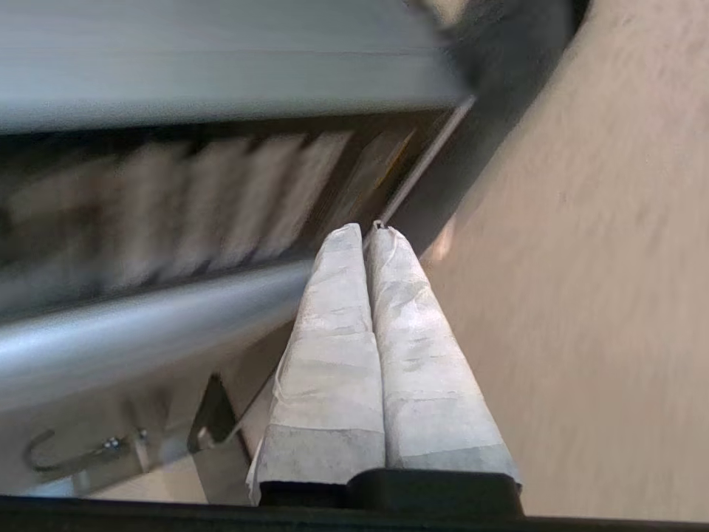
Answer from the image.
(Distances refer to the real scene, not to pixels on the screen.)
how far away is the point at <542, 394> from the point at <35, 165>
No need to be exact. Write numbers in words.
twenty-one centimetres
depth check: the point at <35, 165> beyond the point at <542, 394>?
nope
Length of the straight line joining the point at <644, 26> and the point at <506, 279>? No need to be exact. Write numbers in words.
eleven centimetres
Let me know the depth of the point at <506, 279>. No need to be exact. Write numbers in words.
twenty-two centimetres
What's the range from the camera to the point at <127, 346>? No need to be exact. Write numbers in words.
seventeen centimetres
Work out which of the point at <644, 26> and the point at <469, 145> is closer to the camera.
the point at <644, 26>
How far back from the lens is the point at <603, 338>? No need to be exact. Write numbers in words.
nineteen centimetres
